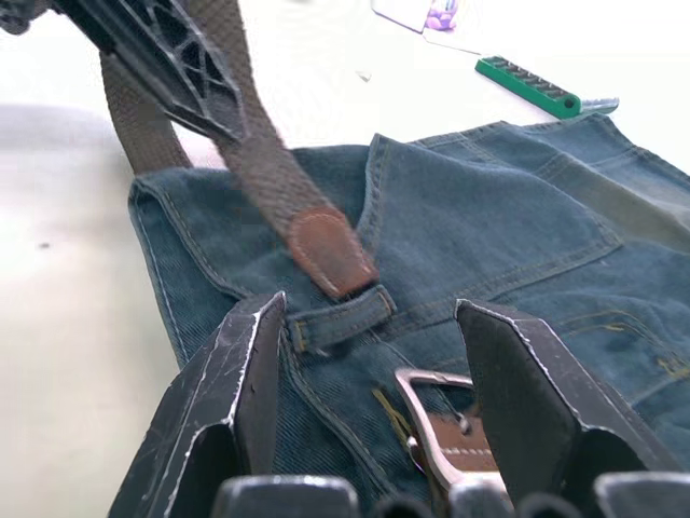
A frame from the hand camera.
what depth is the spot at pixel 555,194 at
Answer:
The z-distance from the camera to the spot at pixel 555,194 is 29.1 cm.
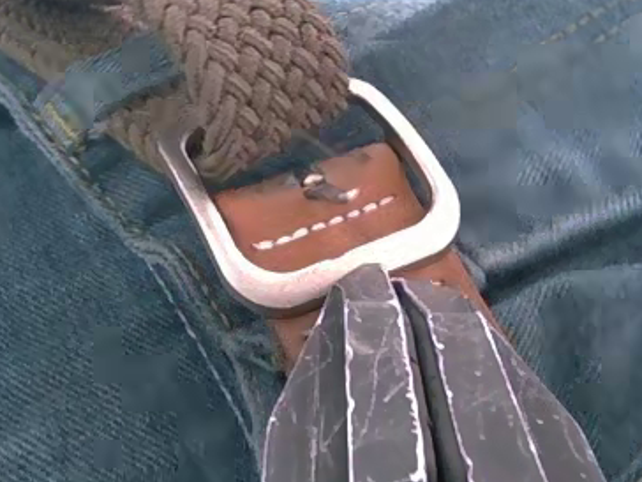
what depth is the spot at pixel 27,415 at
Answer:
The z-distance from the camera to the spot at pixel 27,415 is 11.2 cm.
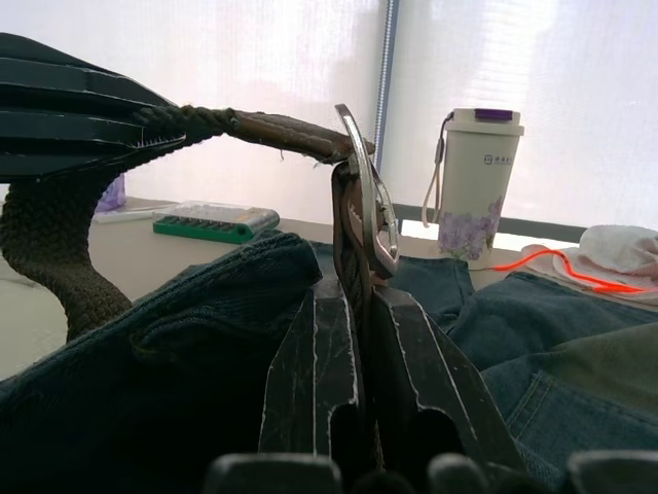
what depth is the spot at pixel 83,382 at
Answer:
The z-distance from the camera to the spot at pixel 83,382 is 8.5 cm.
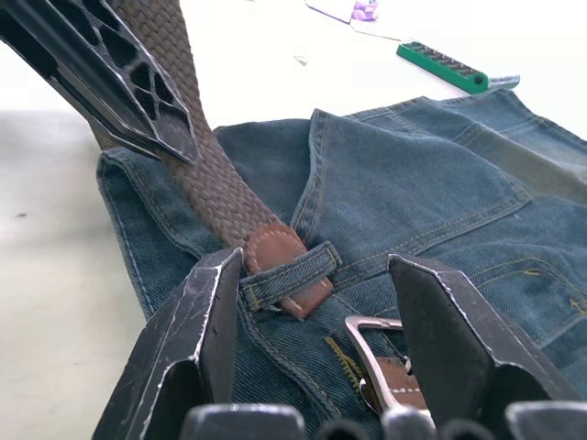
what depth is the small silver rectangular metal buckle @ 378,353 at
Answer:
The z-distance from the camera to the small silver rectangular metal buckle @ 378,353 is 12.8 cm.
